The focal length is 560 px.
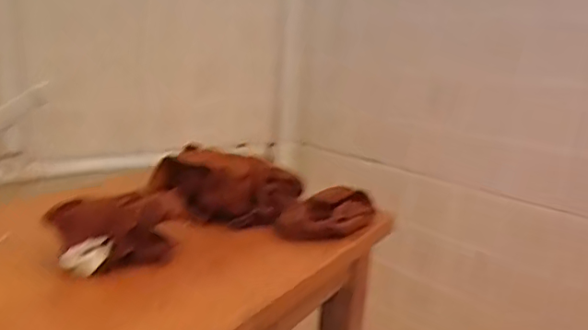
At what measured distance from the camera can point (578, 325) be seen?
66.1cm

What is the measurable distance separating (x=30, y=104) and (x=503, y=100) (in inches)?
22.88

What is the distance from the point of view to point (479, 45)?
79.6 centimetres

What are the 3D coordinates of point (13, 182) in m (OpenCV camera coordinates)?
(-0.335, 0.020, 0.669)

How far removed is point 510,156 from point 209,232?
1.456 feet

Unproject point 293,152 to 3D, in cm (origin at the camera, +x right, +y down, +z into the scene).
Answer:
(-0.1, -2.2, 97.1)

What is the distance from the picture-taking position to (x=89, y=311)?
0.302 m

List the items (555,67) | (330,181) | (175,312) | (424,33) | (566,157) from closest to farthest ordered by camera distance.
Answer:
(175,312), (566,157), (555,67), (424,33), (330,181)

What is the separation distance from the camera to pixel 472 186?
29.02 inches

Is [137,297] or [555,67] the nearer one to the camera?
[137,297]

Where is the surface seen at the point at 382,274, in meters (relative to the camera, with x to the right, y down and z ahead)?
(0.132, 0.164, 0.840)

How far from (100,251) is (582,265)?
546mm

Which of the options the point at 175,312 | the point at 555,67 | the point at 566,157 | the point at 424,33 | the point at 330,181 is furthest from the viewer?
the point at 330,181

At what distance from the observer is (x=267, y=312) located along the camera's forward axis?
12.83 inches

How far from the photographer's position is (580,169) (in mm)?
634

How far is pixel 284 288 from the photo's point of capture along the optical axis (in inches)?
13.57

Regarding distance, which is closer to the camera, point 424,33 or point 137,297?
point 137,297

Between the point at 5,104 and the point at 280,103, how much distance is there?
43.8cm

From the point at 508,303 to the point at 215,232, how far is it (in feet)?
1.538

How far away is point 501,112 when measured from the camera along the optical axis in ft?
2.286

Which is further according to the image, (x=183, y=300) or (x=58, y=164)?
(x=58, y=164)

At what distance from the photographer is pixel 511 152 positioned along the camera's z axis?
0.702 metres

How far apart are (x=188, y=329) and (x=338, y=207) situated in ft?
0.690
